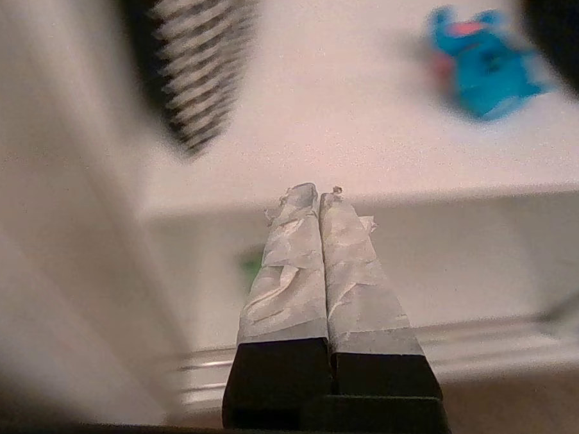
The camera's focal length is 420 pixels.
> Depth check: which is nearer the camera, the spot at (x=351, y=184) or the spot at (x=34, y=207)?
The spot at (x=34, y=207) sits closer.
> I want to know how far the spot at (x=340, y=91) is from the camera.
The spot at (x=340, y=91) sits about 555 mm away.
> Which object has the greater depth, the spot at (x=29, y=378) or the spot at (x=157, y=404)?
The spot at (x=157, y=404) is farther.
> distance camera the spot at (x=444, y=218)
Roughly 1012 mm.
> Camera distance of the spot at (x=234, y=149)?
Looks like 482 mm.
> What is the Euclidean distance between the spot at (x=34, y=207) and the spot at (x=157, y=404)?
About 473 mm.
